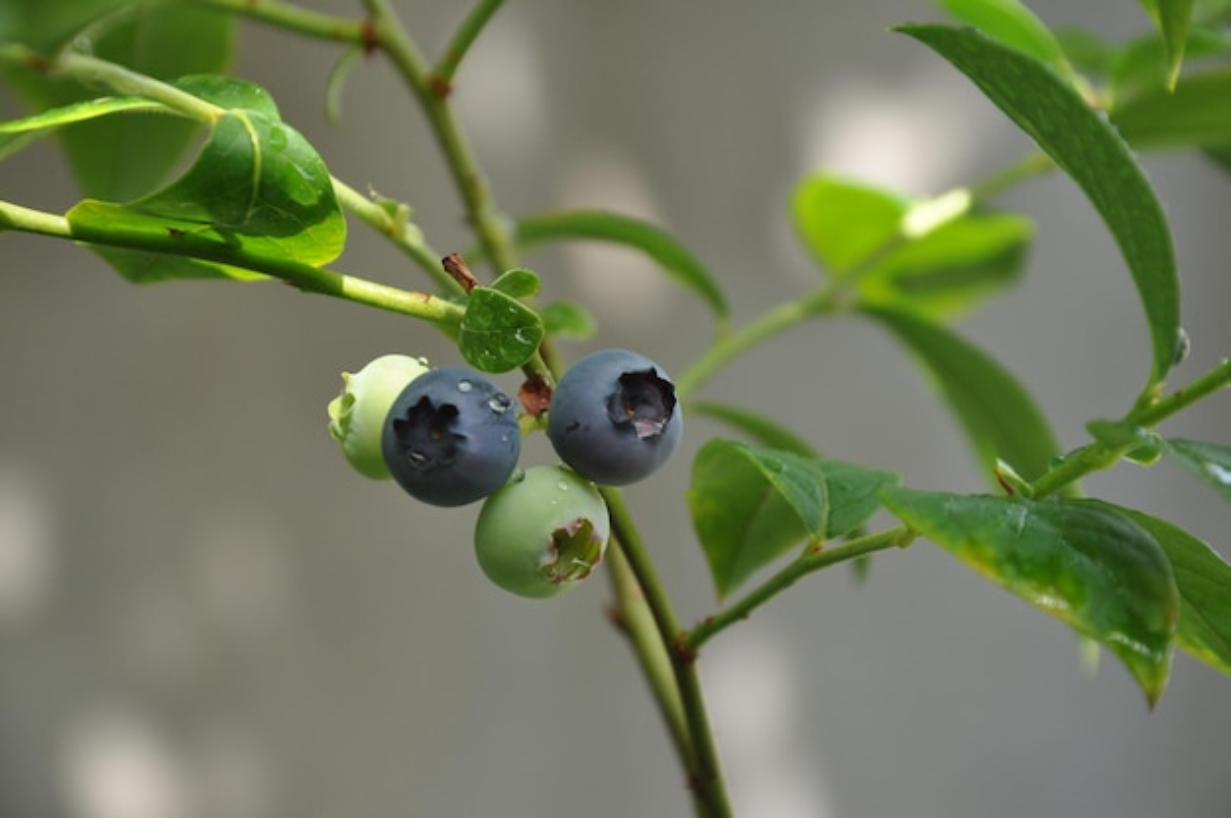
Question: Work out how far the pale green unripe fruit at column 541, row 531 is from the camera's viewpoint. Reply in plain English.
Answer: Approximately 0.169m.

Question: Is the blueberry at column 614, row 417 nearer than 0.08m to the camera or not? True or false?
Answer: false

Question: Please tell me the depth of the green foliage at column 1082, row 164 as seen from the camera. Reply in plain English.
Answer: 0.182m.

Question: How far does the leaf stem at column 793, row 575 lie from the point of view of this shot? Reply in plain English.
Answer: It's roughly 0.184m from the lens.

